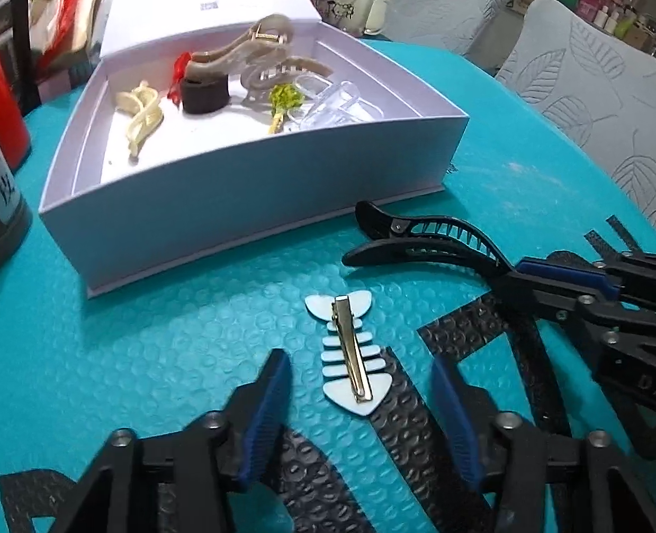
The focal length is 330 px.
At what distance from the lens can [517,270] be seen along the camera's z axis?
145 millimetres

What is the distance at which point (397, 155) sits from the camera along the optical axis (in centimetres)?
16.1

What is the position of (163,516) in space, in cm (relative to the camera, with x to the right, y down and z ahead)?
(-6.5, 9.3, 8.3)

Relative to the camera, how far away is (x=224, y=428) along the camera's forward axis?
74mm

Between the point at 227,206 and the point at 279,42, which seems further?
the point at 279,42

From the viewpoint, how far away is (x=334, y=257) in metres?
0.162

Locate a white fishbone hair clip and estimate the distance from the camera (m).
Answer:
[349,354], 0.127 m

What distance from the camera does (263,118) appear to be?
231 millimetres

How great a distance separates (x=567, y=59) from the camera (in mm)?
338

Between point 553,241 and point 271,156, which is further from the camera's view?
point 553,241

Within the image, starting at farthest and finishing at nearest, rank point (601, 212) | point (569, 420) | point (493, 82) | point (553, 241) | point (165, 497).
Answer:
1. point (493, 82)
2. point (601, 212)
3. point (553, 241)
4. point (569, 420)
5. point (165, 497)

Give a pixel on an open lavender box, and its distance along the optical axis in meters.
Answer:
[253, 211], 0.148 meters

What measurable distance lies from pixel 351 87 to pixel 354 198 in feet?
0.448

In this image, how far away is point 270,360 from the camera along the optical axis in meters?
0.114

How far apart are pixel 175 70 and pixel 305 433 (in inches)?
11.59

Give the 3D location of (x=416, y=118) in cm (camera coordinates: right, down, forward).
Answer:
(4.3, -7.4, 14.6)

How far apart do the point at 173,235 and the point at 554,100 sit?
55.2 cm

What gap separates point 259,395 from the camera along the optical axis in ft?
0.300

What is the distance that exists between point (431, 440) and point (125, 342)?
13.8cm
